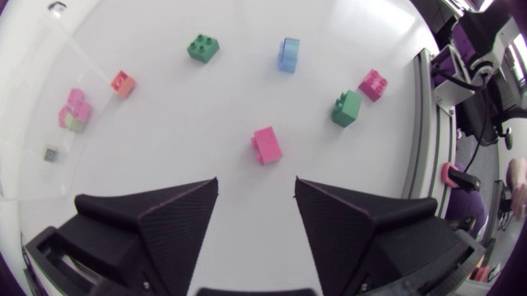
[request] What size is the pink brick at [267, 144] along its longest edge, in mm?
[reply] ~34 mm
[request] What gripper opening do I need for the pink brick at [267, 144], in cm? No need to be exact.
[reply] ~2 cm
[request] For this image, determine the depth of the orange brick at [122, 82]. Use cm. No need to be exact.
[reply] ~21 cm
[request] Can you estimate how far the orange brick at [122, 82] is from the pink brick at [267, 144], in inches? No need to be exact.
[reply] ~9 in
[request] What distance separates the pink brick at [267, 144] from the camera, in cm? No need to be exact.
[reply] ~18 cm
